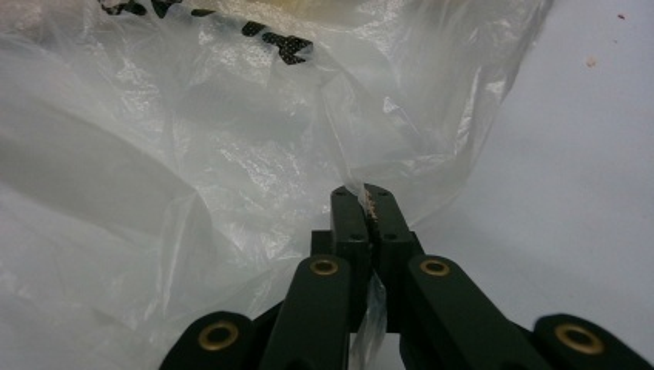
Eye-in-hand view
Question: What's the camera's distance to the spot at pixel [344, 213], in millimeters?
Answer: 89mm

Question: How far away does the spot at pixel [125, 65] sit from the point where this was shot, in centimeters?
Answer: 17.1cm

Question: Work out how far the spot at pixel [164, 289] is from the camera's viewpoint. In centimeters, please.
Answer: 10.3cm

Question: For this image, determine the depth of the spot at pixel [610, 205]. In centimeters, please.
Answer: 13.6cm

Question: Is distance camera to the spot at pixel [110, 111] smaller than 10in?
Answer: Yes

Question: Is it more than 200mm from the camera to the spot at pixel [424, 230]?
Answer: No

